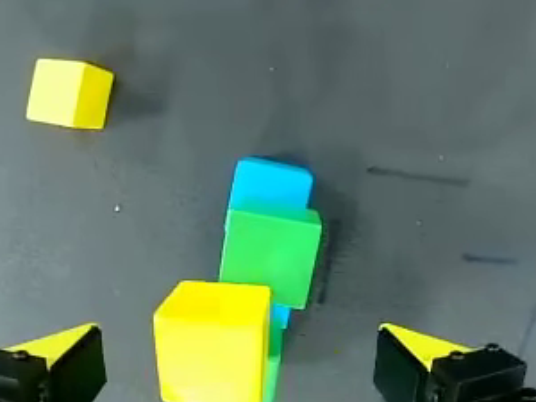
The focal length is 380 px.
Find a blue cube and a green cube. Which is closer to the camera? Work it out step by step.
Blue cube: pixel (267, 183), depth ≈ 14.7 cm
Green cube: pixel (270, 238), depth ≈ 12.0 cm
Depths: 12.0 < 14.7
Closer to the camera: green cube
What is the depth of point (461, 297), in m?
0.170
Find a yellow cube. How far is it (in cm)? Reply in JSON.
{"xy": [211, 326], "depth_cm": 9.3}
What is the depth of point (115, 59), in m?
0.180
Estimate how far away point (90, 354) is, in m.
0.092
